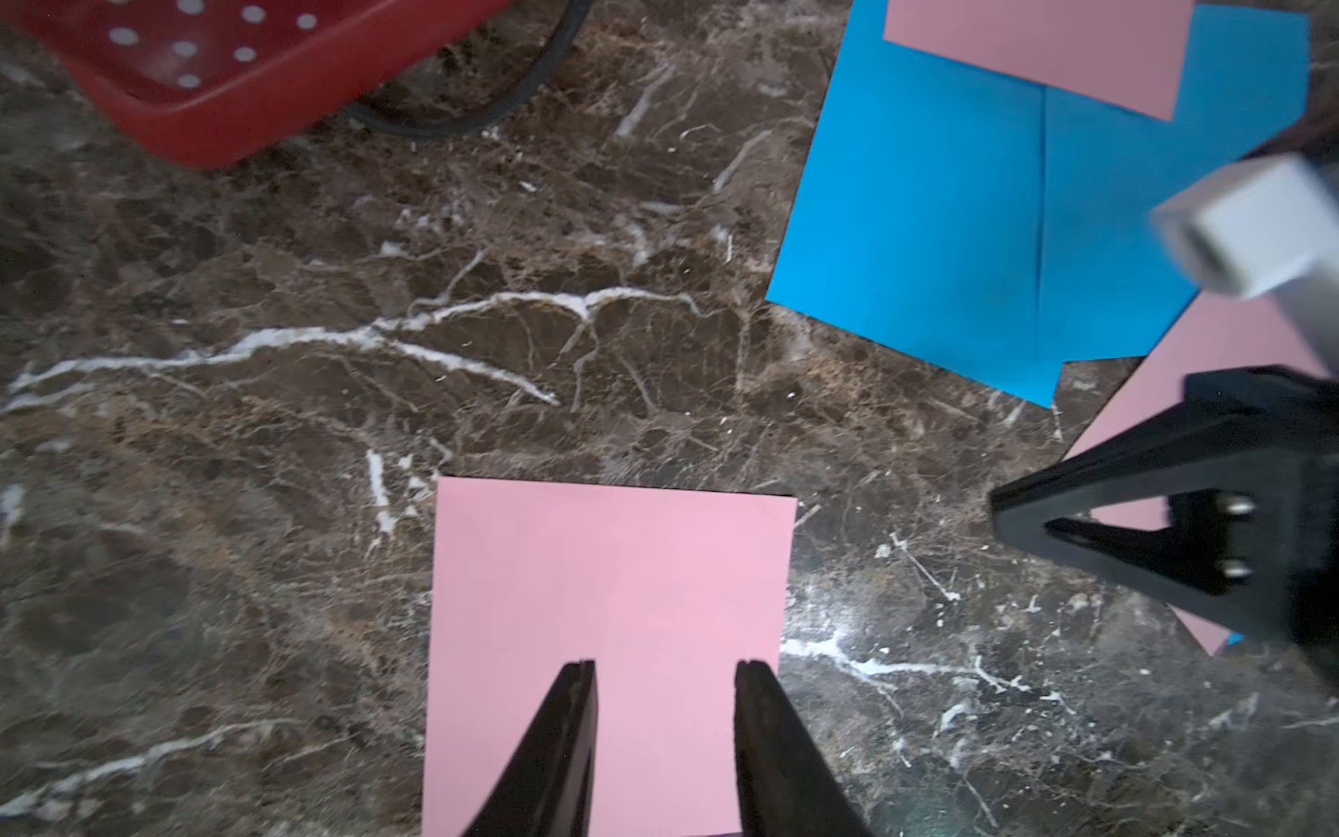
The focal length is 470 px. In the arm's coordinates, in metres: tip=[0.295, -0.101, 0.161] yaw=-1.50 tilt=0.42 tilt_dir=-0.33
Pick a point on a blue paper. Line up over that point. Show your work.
Blue paper: pixel (1123, 161)
Spot straight below the gripper: (614, 495)
Offset right in the image ≈ 0.303 m
Offset up in the image ≈ 0.175 m
Image right, in the arm's axes = (cos(yaw), sin(yaw)) = (cos(-1.50), sin(-1.50)) = (0.071, -0.997)
Image up, in the arm's axes = (-sin(yaw), cos(yaw)) = (0.997, 0.071)
Move = offset right * image right + offset up * image up = 0.303 * (0.071, -0.997) + 0.175 * (0.997, 0.071) = (0.196, -0.290) m
Goal = tip + move = (0.295, -0.101) + (0.196, -0.290) = (0.491, -0.391) m
Length of the move = sqrt(0.196^2 + (-0.290)^2) = 0.350 m
Lined up already (within 0.02 m)? 0.350 >= 0.02, so no
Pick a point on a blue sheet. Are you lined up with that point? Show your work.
Blue sheet: pixel (923, 259)
Spot straight below the gripper: (614, 495)
Offset right in the image ≈ 0.174 m
Offset up in the image ≈ 0.118 m
Image right, in the arm's axes = (cos(yaw), sin(yaw)) = (cos(-1.50), sin(-1.50)) = (0.071, -0.997)
Image up, in the arm's axes = (-sin(yaw), cos(yaw)) = (0.997, 0.071)
Move = offset right * image right + offset up * image up = 0.174 * (0.071, -0.997) + 0.118 * (0.997, 0.071) = (0.130, -0.165) m
Goal = tip + move = (0.295, -0.101) + (0.130, -0.165) = (0.425, -0.266) m
Length of the move = sqrt(0.130^2 + (-0.165)^2) = 0.210 m
Lined up (within 0.02 m)? 0.210 >= 0.02, so no
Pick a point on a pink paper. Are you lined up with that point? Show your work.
Pink paper: pixel (1104, 50)
Spot straight below the gripper: (614, 495)
Offset right in the image ≈ 0.284 m
Offset up in the image ≈ 0.231 m
Image right, in the arm's axes = (cos(yaw), sin(yaw)) = (cos(-1.50), sin(-1.50)) = (0.071, -0.997)
Image up, in the arm's axes = (-sin(yaw), cos(yaw)) = (0.997, 0.071)
Move = offset right * image right + offset up * image up = 0.284 * (0.071, -0.997) + 0.231 * (0.997, 0.071) = (0.250, -0.267) m
Goal = tip + move = (0.295, -0.101) + (0.250, -0.267) = (0.545, -0.368) m
Length of the move = sqrt(0.250^2 + (-0.267)^2) = 0.366 m
Lined up (within 0.02 m)? 0.366 >= 0.02, so no
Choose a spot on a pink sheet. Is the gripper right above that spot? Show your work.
Pink sheet: pixel (1215, 323)
Spot straight below the gripper: (614, 495)
Offset right in the image ≈ 0.381 m
Offset up in the image ≈ 0.087 m
Image right, in the arm's axes = (cos(yaw), sin(yaw)) = (cos(-1.50), sin(-1.50)) = (0.071, -0.997)
Image up, in the arm's axes = (-sin(yaw), cos(yaw)) = (0.997, 0.071)
Move = offset right * image right + offset up * image up = 0.381 * (0.071, -0.997) + 0.087 * (0.997, 0.071) = (0.114, -0.374) m
Goal = tip + move = (0.295, -0.101) + (0.114, -0.374) = (0.409, -0.475) m
Length of the move = sqrt(0.114^2 + (-0.374)^2) = 0.391 m
Lined up (within 0.02 m)? 0.391 >= 0.02, so no
